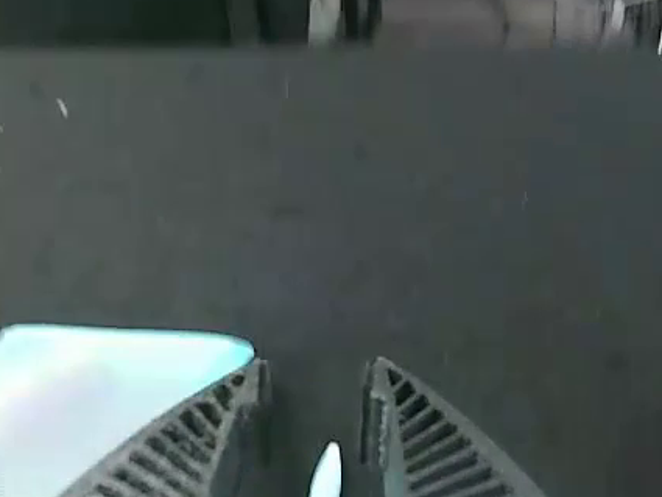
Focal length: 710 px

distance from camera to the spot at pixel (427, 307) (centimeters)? 31.0 cm
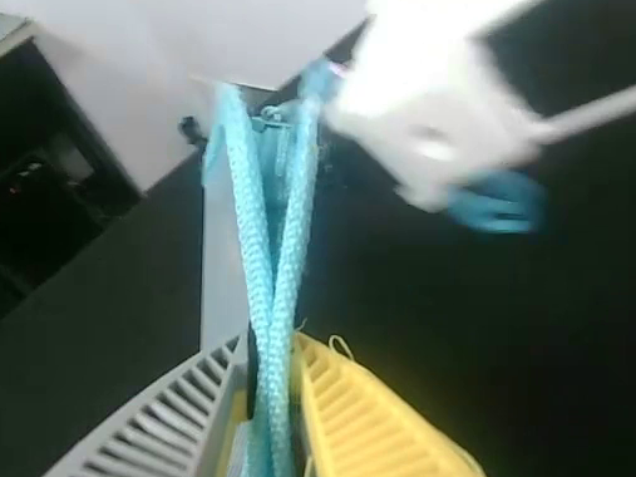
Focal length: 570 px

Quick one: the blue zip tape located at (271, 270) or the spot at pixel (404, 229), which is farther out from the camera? the spot at pixel (404, 229)
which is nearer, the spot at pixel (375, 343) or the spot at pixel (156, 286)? the spot at pixel (375, 343)
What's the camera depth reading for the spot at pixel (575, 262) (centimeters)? 29.5 cm
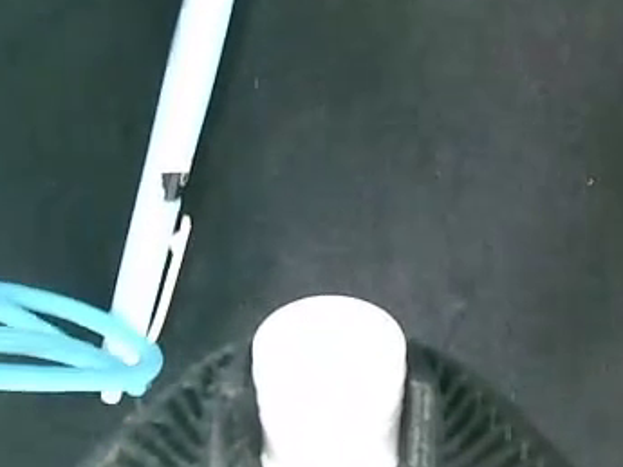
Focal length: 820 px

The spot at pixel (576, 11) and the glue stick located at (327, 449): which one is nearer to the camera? the glue stick located at (327, 449)
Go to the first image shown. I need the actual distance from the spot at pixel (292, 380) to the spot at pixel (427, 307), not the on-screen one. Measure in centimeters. 6.7 cm
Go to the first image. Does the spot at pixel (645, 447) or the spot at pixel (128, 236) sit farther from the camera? the spot at pixel (128, 236)
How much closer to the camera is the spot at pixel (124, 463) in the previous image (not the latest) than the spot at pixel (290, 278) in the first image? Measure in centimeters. 24.1 cm
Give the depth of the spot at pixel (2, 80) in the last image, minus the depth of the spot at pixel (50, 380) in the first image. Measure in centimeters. -8.0 cm
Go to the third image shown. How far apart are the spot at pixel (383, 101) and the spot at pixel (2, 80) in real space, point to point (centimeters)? 9.6 cm
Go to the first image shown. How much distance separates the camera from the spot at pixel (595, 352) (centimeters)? 29.0 cm
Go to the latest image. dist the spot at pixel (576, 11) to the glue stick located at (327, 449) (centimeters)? 13.1 cm
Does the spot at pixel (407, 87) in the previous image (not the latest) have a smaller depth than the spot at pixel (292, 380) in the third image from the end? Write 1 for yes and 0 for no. 1
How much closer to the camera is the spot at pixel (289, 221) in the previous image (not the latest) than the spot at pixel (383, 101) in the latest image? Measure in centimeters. 7.8 cm
